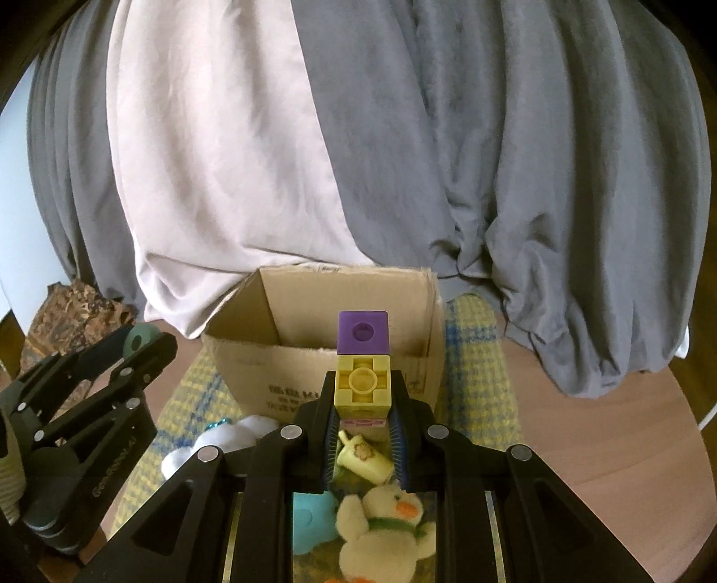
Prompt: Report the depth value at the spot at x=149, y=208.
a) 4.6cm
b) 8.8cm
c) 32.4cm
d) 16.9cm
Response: c

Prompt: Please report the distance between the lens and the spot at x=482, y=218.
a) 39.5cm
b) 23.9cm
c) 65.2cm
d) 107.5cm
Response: a

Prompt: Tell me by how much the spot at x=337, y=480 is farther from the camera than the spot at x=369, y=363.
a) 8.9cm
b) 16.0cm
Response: b

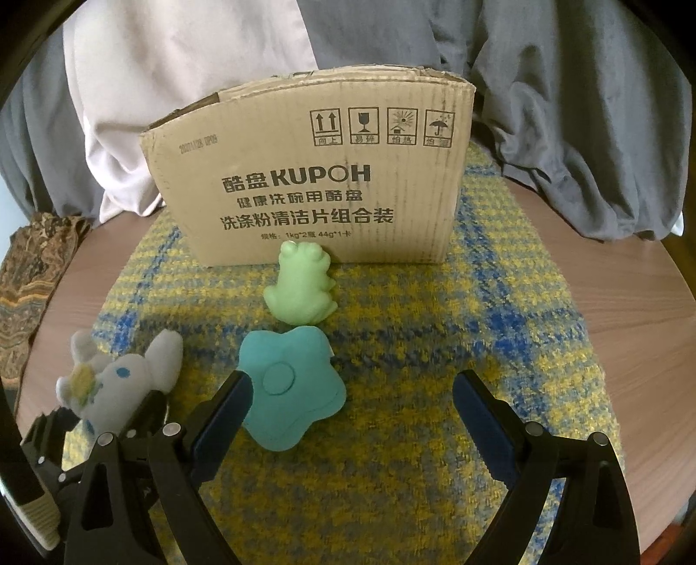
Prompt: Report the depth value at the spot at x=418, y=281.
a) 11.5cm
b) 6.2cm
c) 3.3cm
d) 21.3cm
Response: d

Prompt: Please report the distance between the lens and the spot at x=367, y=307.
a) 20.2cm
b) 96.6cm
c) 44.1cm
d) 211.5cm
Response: a

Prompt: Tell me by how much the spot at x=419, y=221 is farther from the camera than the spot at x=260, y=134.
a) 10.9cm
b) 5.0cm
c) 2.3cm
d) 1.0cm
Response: b

